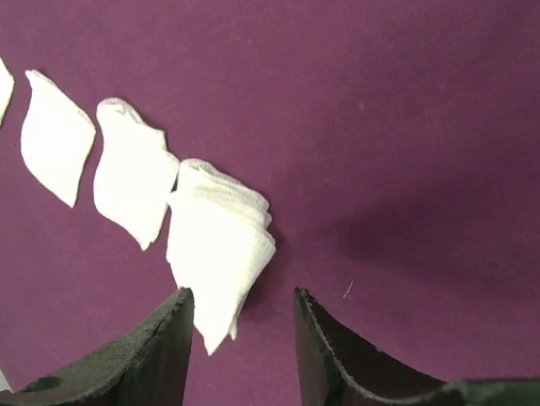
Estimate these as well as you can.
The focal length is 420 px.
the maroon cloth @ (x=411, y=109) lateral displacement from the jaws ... 5.4 centimeters right
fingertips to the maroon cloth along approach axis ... 3.3 centimeters
